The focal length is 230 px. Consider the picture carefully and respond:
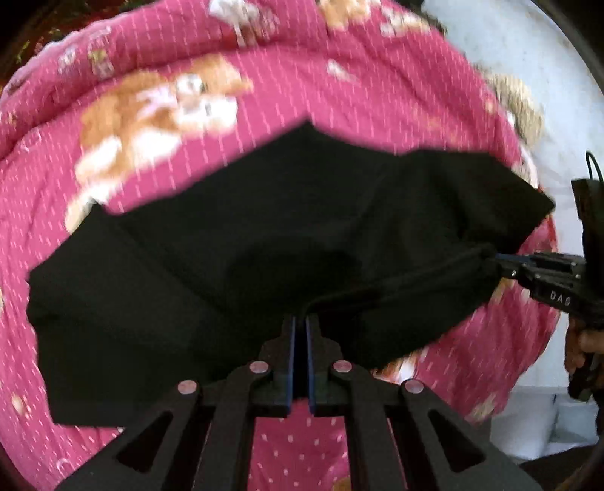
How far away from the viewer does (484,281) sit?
0.642ft

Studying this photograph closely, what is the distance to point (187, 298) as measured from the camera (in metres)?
0.152

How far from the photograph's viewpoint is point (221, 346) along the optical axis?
146mm

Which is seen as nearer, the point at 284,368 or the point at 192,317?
the point at 284,368

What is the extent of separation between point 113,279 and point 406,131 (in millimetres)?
389

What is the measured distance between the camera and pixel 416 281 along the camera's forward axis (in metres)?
0.178

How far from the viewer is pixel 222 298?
0.157m

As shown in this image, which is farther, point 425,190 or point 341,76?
point 341,76

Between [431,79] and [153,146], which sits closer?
[153,146]

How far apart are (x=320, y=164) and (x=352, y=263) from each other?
10.0 centimetres

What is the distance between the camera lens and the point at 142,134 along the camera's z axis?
0.611ft

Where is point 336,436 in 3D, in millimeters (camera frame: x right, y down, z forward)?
(31, 146, 148)

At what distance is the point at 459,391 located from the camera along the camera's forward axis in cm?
17.6

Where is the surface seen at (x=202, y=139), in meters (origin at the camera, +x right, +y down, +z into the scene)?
(-0.097, -0.120, 0.199)

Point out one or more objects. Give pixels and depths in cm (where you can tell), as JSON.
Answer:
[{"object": "pink quilt", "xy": [189, 94], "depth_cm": 21.4}, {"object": "pale wall", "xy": [529, 57]}, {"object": "black pants", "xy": [264, 242], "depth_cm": 17.3}]

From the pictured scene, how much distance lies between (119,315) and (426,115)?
499mm

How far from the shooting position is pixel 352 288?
0.173 meters

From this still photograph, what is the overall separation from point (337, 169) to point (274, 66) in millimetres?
217
